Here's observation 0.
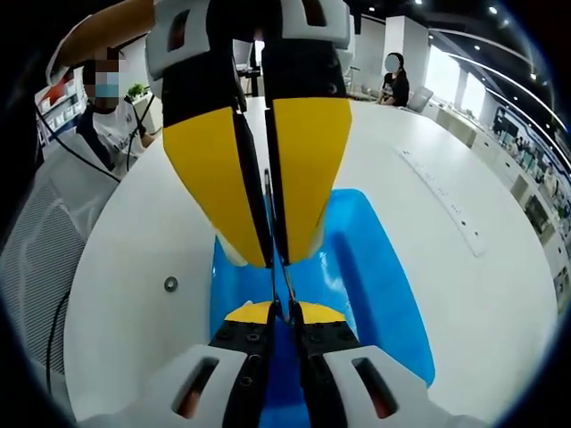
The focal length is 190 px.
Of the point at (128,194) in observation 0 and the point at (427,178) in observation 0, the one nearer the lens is the point at (128,194) in observation 0.
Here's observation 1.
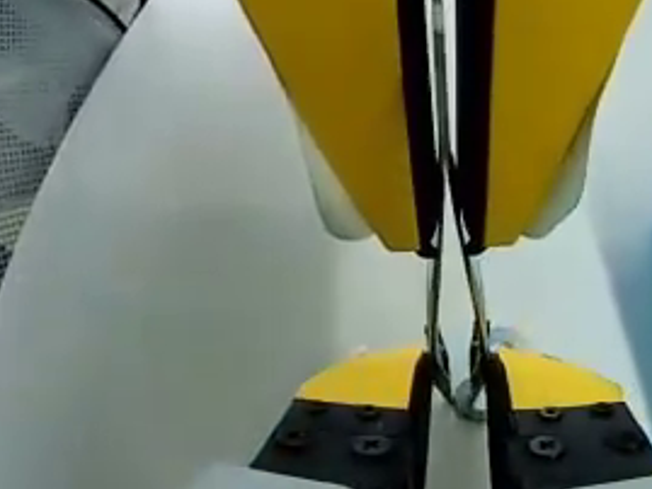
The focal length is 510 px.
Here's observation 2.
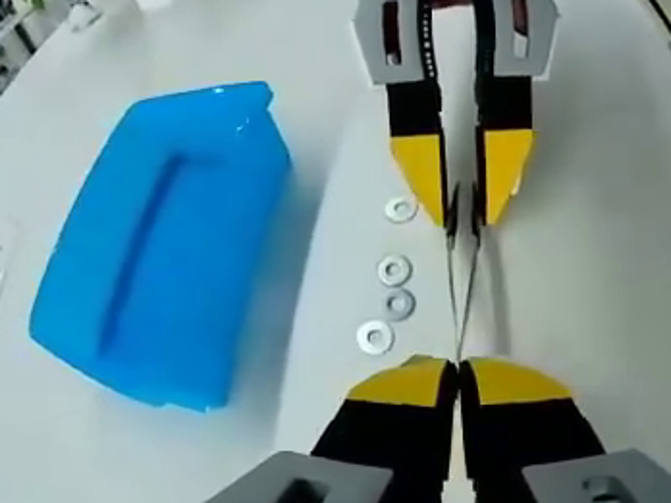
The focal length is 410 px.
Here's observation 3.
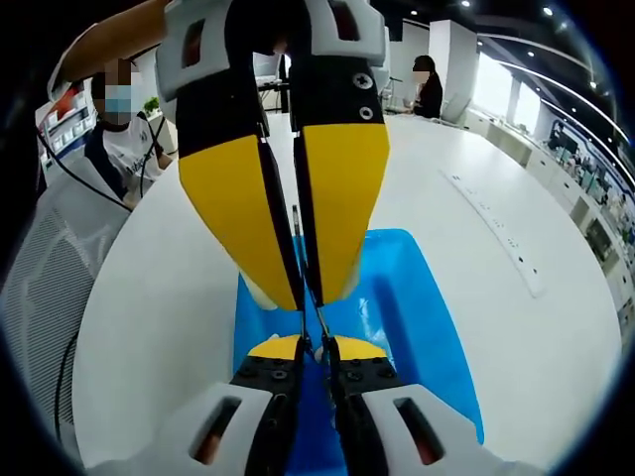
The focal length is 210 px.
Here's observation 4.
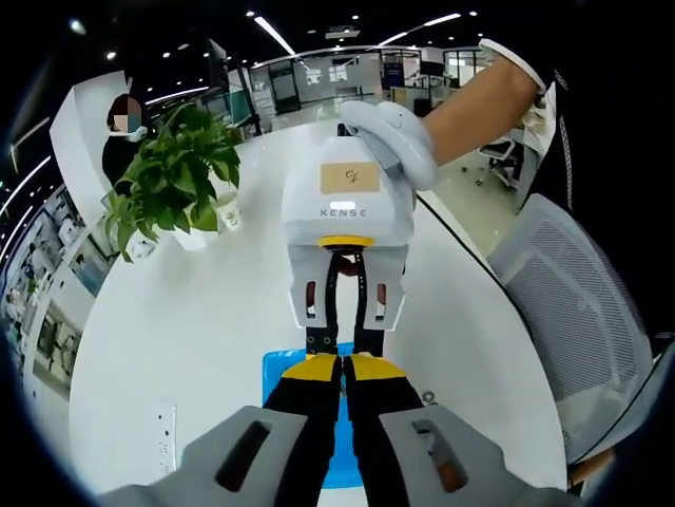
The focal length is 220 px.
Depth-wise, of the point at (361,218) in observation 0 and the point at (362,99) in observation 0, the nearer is the point at (361,218) in observation 0.
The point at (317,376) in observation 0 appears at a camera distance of 0.047 m.
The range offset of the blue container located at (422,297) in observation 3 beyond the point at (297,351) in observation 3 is 0.038 m.
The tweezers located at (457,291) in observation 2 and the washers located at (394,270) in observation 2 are 0.032 m apart.
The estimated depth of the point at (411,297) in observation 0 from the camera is 0.090 m.
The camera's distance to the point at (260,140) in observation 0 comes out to 0.335 m.
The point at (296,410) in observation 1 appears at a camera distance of 0.090 m.
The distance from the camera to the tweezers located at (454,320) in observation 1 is 0.153 m.
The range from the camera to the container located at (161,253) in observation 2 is 0.241 m.
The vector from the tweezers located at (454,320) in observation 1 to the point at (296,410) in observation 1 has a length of 0.077 m.
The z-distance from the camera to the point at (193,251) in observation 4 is 0.492 m.
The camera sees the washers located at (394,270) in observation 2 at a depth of 0.190 m.
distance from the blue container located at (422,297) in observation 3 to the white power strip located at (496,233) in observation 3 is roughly 0.217 m
